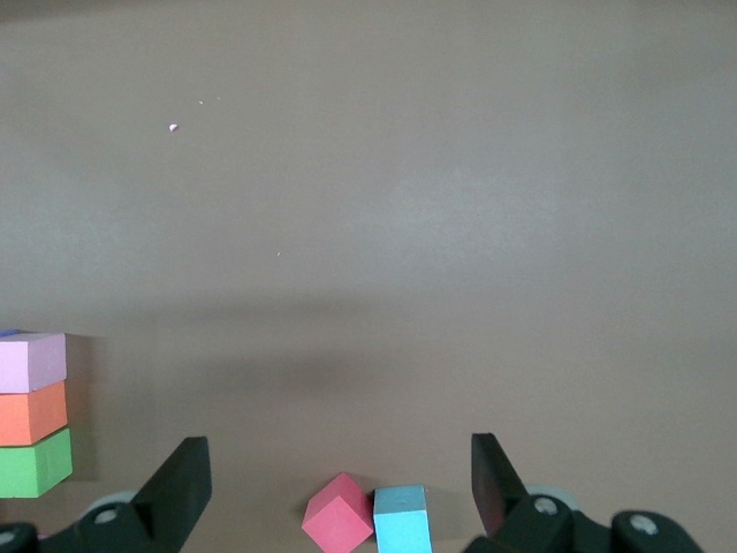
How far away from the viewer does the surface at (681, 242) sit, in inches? 21
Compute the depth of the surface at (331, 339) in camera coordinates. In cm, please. 55
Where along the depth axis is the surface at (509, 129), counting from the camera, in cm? 53
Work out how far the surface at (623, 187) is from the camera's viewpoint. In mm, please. 530
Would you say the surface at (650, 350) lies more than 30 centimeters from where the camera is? yep
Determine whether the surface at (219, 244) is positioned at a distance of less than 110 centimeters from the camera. yep
